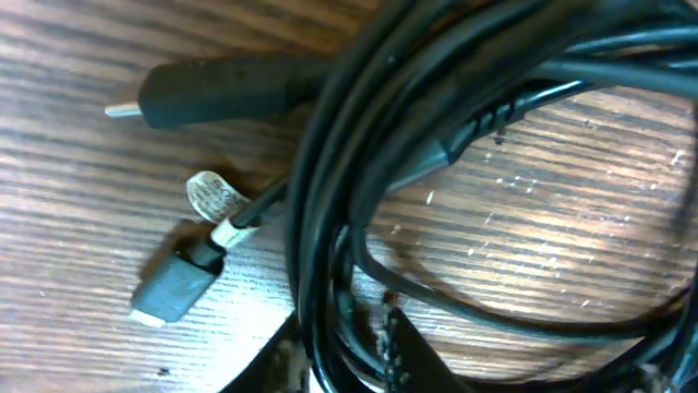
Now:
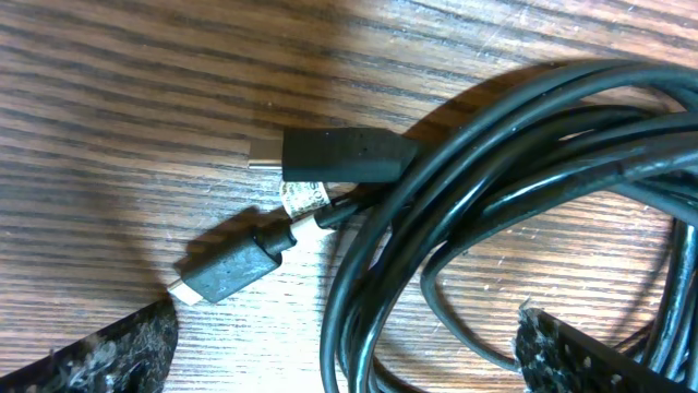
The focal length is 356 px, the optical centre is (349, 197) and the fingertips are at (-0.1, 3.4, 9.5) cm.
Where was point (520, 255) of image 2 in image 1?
[512, 213]
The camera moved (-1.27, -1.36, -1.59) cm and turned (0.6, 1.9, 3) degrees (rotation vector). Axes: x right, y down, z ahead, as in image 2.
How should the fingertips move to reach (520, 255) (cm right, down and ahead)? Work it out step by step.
Match in image 1: (512, 213)
Lens distortion: small
Corrected for the turn = (512, 213) rotated by (-0.6, -1.9, -3) degrees = (499, 208)
Parallax in y = 208 - 255 = -47 px
Pixels from centre = 208 - 197 = 11 px
Depth = (focal length * move down - pixels from centre * move ahead) / parallax = (356 * (-1.36) - 11 * (-1.59)) / (-47) = (-484.16 - (-17.49)) / (-47) = -466.67 / (-47) = 9.9 cm
Right of the camera = (x - centre x) * depth / focal length = (520 - 349) * 9.9 / 356 = 4.8 cm
Down from the camera = (y - centre y) * depth / focal length = (255 - 197) * 9.9 / 356 = 1.6 cm
Offset = (right, down, depth) - fingertips = (4.8, 1.6, 9.9) - (-0.1, 3.4, 9.5) = (4.9, -1.8, 0.4) cm
Between the fingers? maybe
